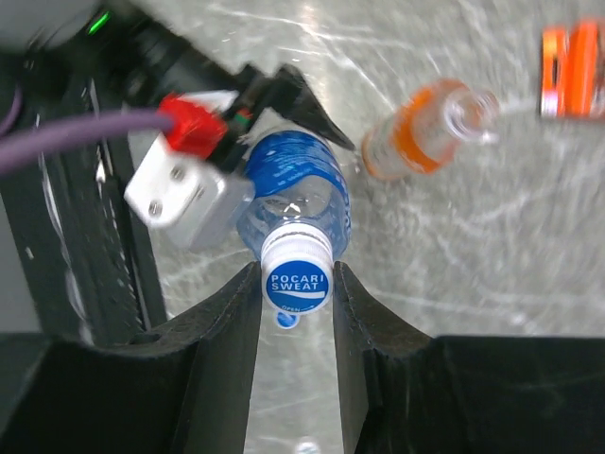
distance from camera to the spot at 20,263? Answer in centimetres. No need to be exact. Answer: 43 centimetres
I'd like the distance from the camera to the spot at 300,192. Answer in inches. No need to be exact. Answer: 7 inches
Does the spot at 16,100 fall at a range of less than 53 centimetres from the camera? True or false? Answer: True
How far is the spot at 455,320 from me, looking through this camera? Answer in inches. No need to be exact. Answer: 18 inches
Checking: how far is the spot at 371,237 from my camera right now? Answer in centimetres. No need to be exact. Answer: 45 centimetres
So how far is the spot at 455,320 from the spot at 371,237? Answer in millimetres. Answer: 153 millimetres
